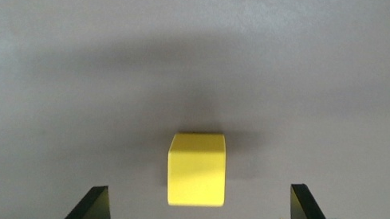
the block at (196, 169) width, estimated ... 4.9 centimetres.
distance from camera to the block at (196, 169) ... 26.4 centimetres.
